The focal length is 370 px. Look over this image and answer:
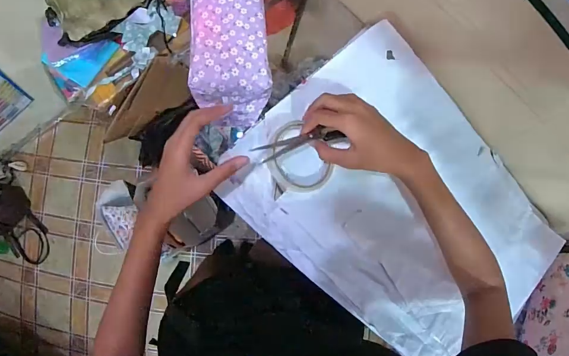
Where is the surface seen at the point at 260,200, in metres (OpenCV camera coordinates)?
(-0.030, 0.028, 0.462)

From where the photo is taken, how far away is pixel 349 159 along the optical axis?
0.414m

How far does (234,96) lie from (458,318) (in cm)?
45.8

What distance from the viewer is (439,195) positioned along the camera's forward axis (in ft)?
1.341

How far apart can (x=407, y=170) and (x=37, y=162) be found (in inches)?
59.06

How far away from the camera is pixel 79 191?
4.424 ft

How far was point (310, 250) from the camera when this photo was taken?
1.513 feet

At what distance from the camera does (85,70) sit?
839 millimetres

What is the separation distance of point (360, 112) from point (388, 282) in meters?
0.231

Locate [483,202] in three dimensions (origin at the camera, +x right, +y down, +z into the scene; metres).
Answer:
(0.320, 0.051, 0.525)

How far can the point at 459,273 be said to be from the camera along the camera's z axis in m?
0.422

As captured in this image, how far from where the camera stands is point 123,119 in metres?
1.005

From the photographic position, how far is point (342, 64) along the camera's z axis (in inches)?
19.55

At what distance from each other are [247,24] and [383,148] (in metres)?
0.232

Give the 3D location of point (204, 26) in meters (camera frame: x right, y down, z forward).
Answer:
(-0.102, -0.193, 0.432)

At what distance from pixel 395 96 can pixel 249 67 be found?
0.219 m

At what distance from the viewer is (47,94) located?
1313 mm
